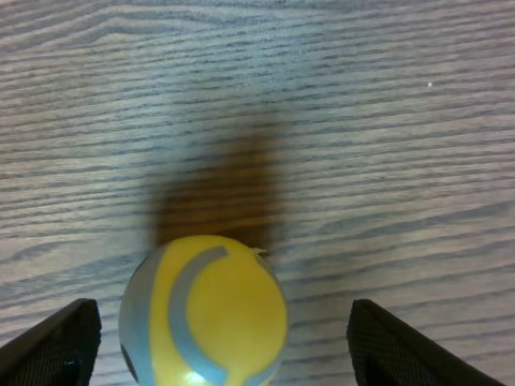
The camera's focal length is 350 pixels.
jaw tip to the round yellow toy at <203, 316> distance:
0.4cm.
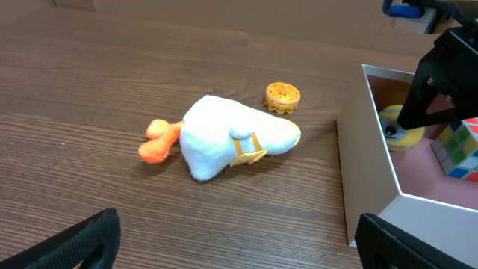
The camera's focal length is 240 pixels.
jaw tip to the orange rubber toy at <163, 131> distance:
18.2cm.
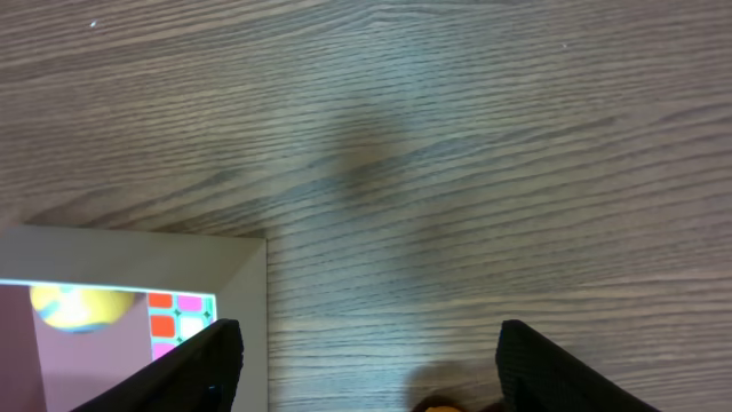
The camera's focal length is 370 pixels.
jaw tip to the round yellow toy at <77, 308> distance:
22.5cm.
